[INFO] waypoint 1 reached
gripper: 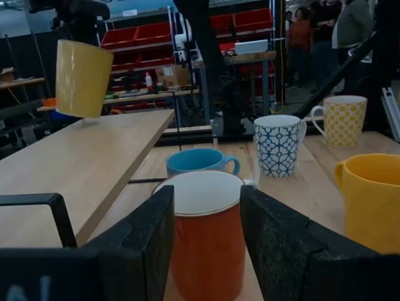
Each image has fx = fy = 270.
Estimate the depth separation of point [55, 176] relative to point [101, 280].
Roughly 228 mm

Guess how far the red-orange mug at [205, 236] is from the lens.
Roughly 230 mm

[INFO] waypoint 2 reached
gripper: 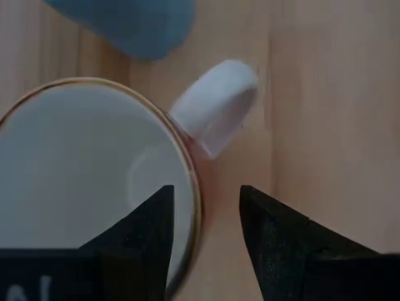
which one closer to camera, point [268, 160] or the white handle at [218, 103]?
The white handle at [218, 103]

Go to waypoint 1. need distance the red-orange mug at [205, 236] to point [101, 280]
Roughly 203 mm

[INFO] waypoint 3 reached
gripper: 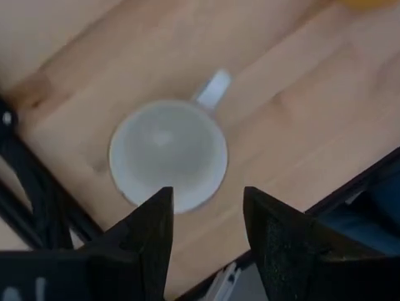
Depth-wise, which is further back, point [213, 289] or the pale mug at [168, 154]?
Point [213, 289]

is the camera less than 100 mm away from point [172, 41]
No

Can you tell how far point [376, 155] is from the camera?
Roughly 363 mm

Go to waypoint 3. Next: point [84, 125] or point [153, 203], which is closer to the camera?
Point [153, 203]

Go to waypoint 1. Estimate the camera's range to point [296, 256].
Roughly 65 mm

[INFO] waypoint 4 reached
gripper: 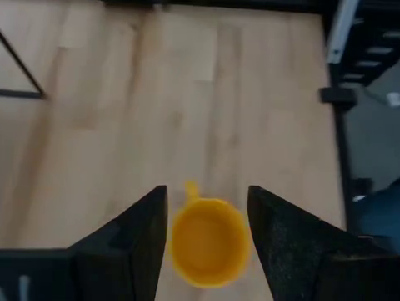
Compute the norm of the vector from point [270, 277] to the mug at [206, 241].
Roughly 250 mm

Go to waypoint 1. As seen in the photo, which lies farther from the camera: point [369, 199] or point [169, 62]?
Point [169, 62]

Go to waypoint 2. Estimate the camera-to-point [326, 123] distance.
Roughly 184 mm

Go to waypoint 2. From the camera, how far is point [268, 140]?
Roughly 191 mm

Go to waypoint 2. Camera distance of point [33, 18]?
Roughly 239 mm

